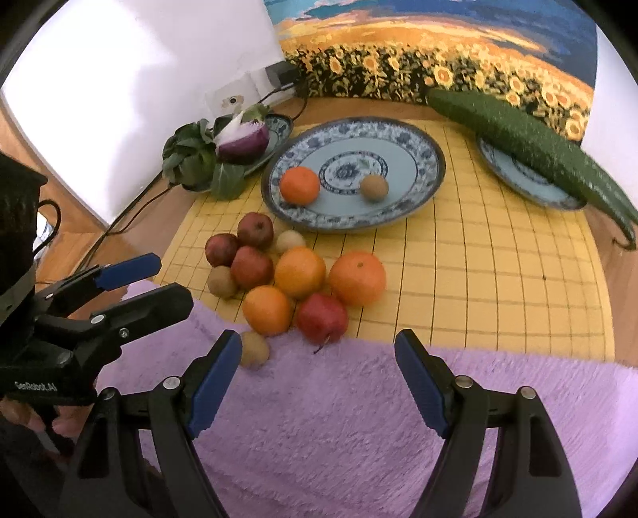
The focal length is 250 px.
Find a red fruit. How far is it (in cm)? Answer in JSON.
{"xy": [322, 317], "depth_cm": 13.6}
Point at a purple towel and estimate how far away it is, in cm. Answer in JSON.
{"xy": [324, 434], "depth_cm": 11.8}
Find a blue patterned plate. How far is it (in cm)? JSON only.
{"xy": [344, 150], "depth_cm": 24.6}
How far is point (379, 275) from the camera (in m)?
0.142
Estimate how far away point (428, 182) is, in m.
0.185
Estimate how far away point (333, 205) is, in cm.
20.7
